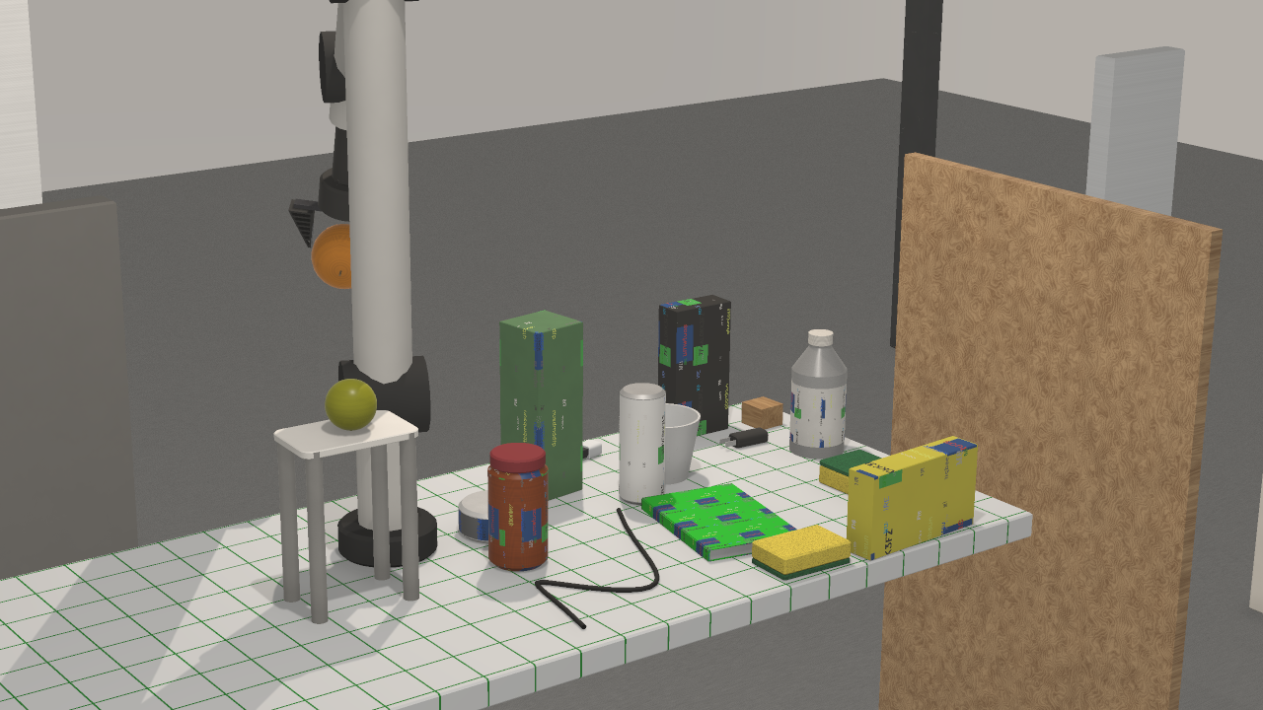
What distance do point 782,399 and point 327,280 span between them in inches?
92.65

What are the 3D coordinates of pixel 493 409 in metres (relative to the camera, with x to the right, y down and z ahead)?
(-0.303, 0.121, 4.808)

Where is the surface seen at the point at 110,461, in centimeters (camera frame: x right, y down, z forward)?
(-86.6, 17.6, 362.3)

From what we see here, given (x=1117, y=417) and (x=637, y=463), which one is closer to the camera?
(x=637, y=463)

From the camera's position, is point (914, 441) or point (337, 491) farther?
point (337, 491)

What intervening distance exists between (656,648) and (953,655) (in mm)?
961

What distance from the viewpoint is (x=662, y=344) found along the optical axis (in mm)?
2716

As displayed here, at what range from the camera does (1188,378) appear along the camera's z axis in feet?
8.627

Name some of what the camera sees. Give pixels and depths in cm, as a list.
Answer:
- bottle (818,399): 265.1 cm
- block (762,413): 276.7 cm

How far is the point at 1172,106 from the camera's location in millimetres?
5000

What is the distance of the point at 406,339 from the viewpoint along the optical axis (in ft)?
7.532

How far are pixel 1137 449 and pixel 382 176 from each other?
1053 millimetres

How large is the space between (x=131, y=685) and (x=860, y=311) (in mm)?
3694

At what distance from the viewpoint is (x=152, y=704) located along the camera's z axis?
202.6cm

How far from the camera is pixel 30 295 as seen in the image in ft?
11.372

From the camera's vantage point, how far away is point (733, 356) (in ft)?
17.051

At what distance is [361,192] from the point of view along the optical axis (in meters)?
2.236

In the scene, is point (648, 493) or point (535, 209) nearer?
point (648, 493)
